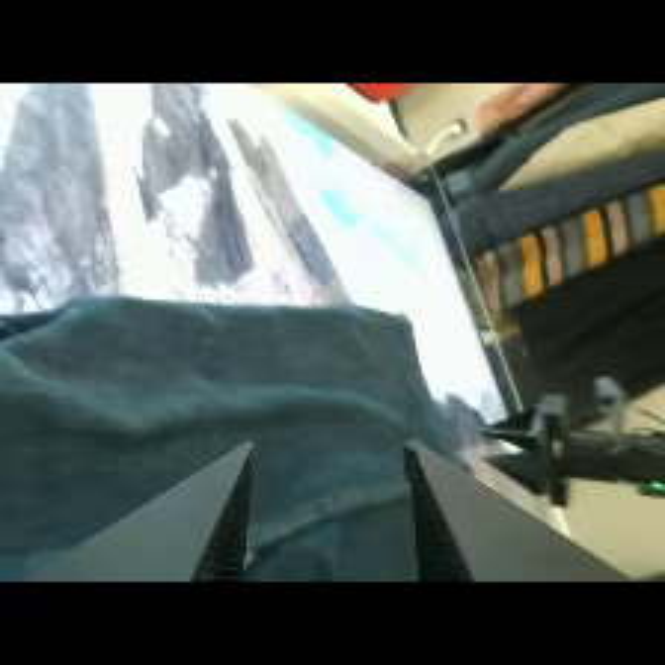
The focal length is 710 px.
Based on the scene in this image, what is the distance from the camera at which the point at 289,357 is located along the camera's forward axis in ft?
2.415

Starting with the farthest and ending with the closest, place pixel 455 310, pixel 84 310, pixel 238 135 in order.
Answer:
pixel 455 310 → pixel 238 135 → pixel 84 310

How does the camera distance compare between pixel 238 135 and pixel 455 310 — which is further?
pixel 455 310

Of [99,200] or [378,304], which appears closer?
[99,200]

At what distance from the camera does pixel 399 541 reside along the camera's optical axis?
750 millimetres

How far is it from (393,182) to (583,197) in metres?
0.386

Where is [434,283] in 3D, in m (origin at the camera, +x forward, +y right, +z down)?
(1.259, 0.216, -0.109)

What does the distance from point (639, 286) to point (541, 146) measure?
0.349 metres

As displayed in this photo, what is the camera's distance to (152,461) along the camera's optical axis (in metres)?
0.512

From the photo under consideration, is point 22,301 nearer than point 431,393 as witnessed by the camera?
Yes

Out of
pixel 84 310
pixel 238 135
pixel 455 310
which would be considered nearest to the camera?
pixel 84 310

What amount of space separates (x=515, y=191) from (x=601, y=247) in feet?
0.657

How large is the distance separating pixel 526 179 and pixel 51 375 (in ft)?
3.955

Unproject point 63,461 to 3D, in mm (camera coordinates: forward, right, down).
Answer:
(452, -158, 74)

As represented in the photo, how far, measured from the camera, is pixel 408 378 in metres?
0.969

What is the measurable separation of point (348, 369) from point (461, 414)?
33.6 centimetres

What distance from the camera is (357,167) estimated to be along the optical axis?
121.1 cm

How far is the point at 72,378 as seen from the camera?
486mm

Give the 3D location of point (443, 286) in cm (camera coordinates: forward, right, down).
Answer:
(129.2, 23.8, -10.6)

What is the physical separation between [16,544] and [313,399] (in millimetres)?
367

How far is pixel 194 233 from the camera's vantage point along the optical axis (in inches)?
29.69

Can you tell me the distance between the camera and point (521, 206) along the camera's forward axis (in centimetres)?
140.8

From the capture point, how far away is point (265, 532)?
0.597 meters
